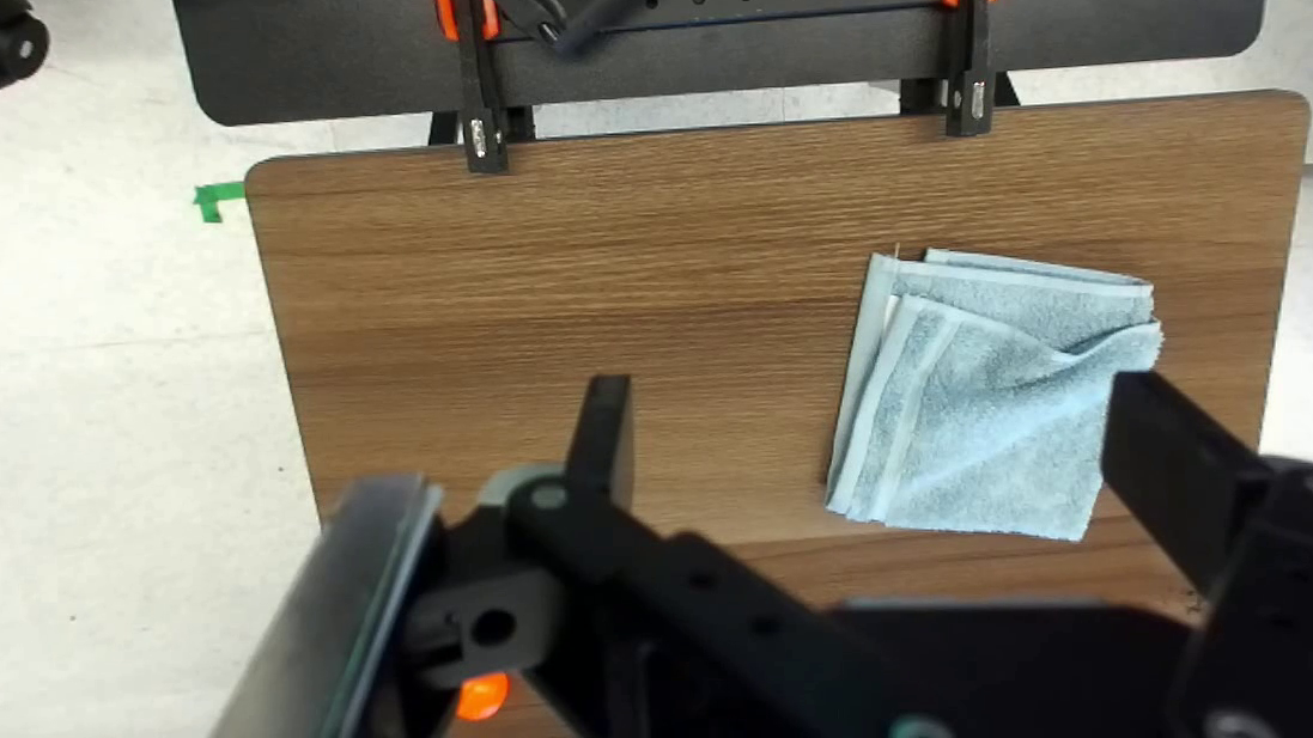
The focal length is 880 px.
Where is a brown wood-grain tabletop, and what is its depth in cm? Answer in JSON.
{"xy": [535, 273], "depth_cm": 52.4}
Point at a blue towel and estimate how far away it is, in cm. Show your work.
Pixel: (991, 416)
Opposite edges: (975, 533), (1018, 260)
Size in pixels = √((1018 - 975)² + (533 - 260)²) = 276 px
Real size ≈ 18.2 cm
Depth = focal length · real size / size in pixels = 880 · 18.2 / 276 = 58.0 cm
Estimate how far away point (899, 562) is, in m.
0.601
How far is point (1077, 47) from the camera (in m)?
0.496
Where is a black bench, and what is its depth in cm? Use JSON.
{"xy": [728, 55], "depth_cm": 48.8}
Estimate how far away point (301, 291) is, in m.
0.524
